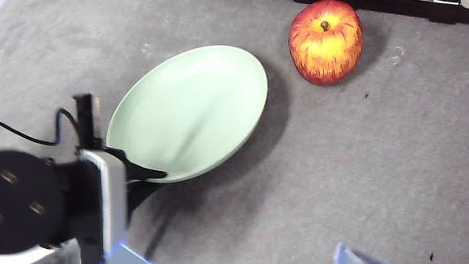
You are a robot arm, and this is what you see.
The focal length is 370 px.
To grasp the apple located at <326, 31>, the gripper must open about 6.7 cm.
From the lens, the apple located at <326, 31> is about 34.6 cm away.
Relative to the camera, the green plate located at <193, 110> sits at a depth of 45.0 cm.
